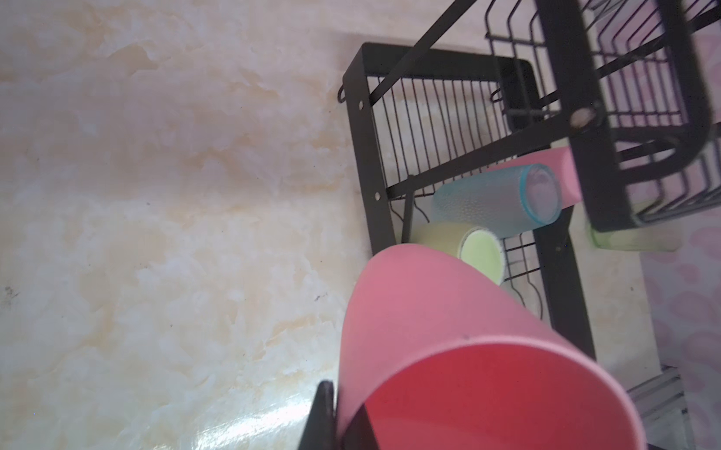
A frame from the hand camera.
[request] camera to the surface at x=223, y=232 distance pls
(A) 18.1 cm (B) 11.2 cm (C) 29.3 cm (D) 6.9 cm
[reply] C
[request] camera to the surface at x=292, y=312 distance pls
(A) 31.3 cm (B) 46.7 cm
[reply] A
[request] camera to the surface at x=50, y=103 distance pls
(A) 6.2 cm (B) 24.3 cm (C) 12.3 cm (D) 48.0 cm
[reply] B
[request] camera to the surface at x=16, y=130 distance pls
(A) 16.2 cm (B) 45.5 cm (C) 22.9 cm (D) 32.3 cm
[reply] C
[request] camera to the surface at x=586, y=91 distance pls
(A) 23.7 cm (B) 15.0 cm
[reply] B
[request] camera to the surface at x=85, y=193 distance pls
(A) 11.7 cm (B) 24.5 cm (C) 5.6 cm (D) 51.2 cm
[reply] B
[request] does the surface at x=606, y=118 sit further than 33 cm away from the lens
(A) No (B) Yes
[reply] A
[request] Can you estimate how far the surface at x=292, y=312 is from the surface at x=16, y=130?
(A) 18.0 cm (B) 29.2 cm (C) 11.1 cm (D) 47.5 cm
[reply] B
